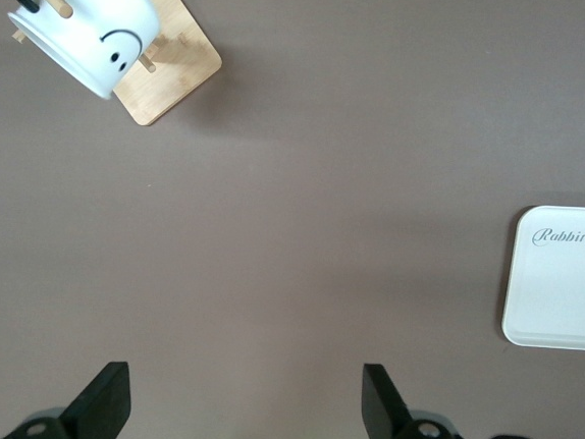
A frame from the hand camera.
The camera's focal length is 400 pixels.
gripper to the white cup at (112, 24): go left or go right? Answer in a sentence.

It's left for the white cup at (112, 24).

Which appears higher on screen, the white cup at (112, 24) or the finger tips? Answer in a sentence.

The white cup at (112, 24) is higher in the image.

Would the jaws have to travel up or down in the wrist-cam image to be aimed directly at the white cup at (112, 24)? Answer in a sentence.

It has to go up to point at the white cup at (112, 24).

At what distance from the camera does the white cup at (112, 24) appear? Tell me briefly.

Estimated at 0.316 metres.

